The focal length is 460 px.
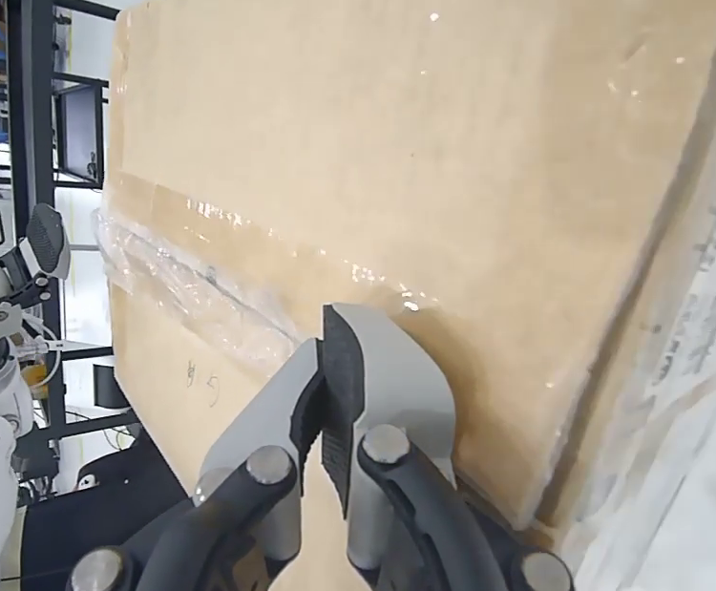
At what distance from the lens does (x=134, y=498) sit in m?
0.843

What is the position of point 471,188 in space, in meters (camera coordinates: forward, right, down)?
(0.089, 0.021, -0.019)

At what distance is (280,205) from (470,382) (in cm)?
7.6

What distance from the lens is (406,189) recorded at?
0.101 m

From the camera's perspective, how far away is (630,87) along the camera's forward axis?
0.267 ft

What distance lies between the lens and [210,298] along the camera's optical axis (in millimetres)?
176

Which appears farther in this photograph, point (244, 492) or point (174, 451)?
point (174, 451)

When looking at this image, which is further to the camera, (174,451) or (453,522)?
(174,451)

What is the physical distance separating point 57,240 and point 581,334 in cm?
36.2

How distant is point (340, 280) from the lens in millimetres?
119

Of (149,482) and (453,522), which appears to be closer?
(453,522)

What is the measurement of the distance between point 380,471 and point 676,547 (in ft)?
0.714

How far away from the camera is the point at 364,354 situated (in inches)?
3.40

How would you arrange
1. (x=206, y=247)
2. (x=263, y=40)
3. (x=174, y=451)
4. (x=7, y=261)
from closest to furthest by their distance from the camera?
(x=263, y=40), (x=206, y=247), (x=174, y=451), (x=7, y=261)

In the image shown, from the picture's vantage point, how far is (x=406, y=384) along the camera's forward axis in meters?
0.085

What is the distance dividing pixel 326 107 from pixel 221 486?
9.1 centimetres

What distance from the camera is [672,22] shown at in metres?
0.076

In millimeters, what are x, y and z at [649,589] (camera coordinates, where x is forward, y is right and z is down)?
(219, 142, 144)

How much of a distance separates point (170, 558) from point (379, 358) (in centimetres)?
4.6

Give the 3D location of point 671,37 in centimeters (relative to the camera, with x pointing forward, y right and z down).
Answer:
(7.6, 5.2, -4.2)

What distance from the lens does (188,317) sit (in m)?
0.194

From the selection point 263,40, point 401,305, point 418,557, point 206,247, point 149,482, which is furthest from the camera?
point 149,482

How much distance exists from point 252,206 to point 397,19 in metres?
0.071
